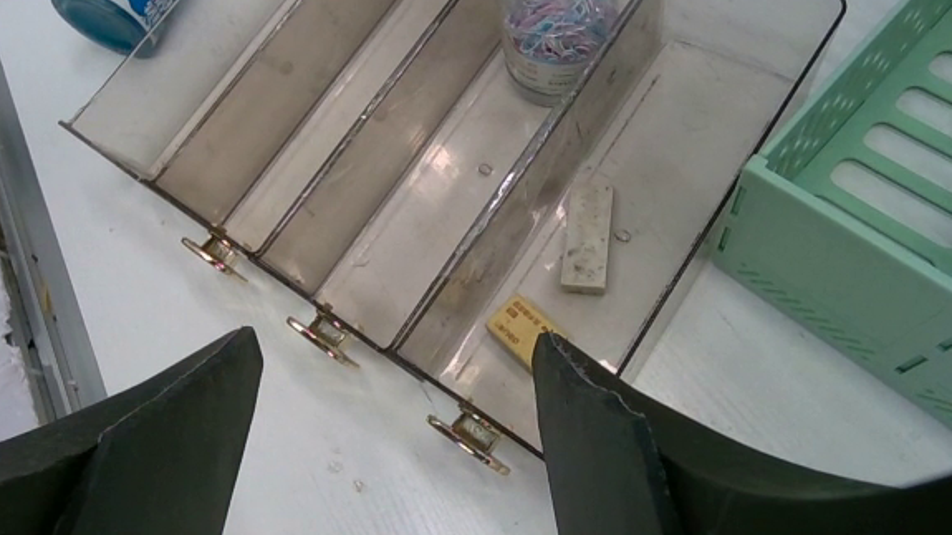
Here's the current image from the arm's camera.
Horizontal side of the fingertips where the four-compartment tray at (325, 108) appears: left
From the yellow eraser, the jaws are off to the left as seen in the photo.
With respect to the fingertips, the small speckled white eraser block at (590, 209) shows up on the right side of the frame.
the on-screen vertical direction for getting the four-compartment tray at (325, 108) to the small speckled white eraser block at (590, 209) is down
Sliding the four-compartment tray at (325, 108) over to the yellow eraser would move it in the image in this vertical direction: down.
